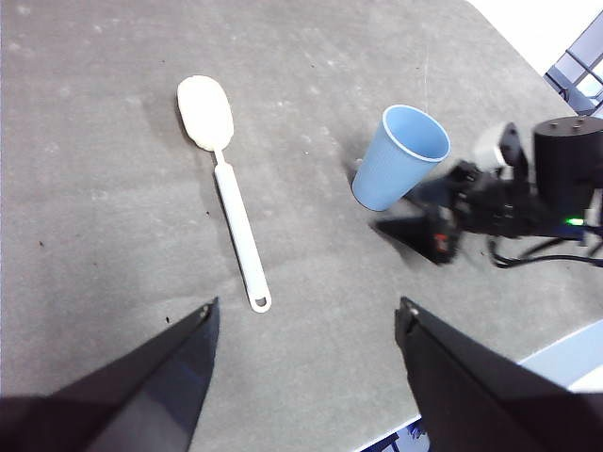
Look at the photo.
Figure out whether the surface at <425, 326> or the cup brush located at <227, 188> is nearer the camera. The surface at <425, 326> is the nearer one.
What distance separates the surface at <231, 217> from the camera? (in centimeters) It's about 42.4 centimeters away.
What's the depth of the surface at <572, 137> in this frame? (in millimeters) About 345 millimeters from the camera.
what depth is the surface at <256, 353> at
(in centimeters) Around 37.0 centimeters.
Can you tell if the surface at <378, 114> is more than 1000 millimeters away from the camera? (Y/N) N
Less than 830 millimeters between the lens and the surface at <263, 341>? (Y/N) Y
